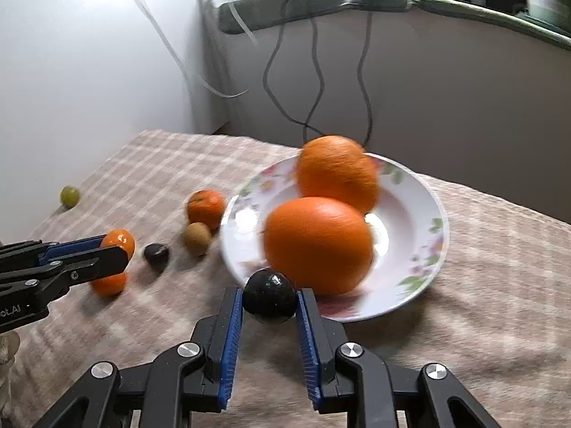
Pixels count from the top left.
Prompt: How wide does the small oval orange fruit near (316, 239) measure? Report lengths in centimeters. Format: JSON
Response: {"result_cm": 6.8}

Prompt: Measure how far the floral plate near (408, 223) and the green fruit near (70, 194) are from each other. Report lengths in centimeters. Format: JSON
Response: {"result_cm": 43.9}

